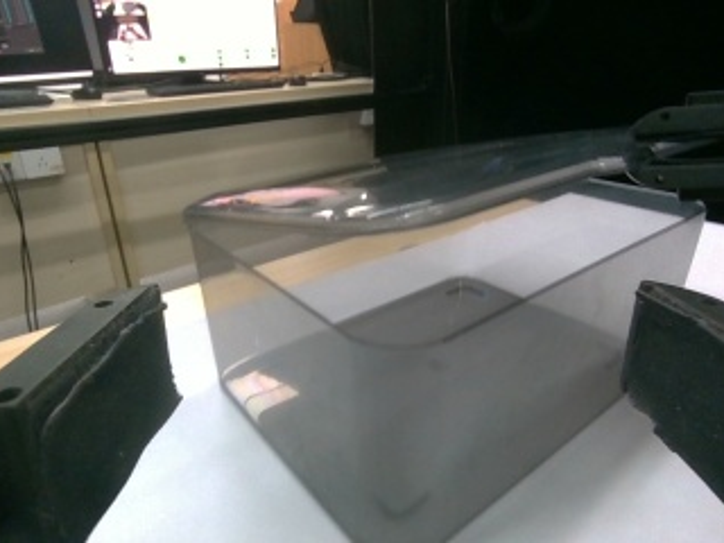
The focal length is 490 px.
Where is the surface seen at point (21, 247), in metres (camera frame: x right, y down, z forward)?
(-0.839, -0.059, 1.177)

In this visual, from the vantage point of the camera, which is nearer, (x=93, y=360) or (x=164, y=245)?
(x=93, y=360)

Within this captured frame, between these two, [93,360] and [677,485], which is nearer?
[93,360]

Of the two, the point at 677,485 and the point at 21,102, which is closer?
the point at 677,485

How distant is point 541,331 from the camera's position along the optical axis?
183mm

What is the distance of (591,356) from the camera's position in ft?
0.725

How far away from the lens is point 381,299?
37.5 cm

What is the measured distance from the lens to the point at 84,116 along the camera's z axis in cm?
117.2

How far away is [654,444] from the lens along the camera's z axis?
240 mm

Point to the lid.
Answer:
(408, 193)

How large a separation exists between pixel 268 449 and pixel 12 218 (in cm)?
122.3

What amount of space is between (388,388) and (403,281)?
248mm

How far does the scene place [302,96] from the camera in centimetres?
139.7

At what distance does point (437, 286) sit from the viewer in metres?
0.395

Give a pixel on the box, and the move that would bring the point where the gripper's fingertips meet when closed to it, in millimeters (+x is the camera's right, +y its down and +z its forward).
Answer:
[433, 383], offset (16, 27, 38)

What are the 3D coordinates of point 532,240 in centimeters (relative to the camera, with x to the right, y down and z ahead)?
(12.3, -2.2, 35.8)

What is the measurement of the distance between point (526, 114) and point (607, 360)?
1314mm

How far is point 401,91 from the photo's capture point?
1.392m

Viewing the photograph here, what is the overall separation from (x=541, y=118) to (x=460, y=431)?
1.378 m
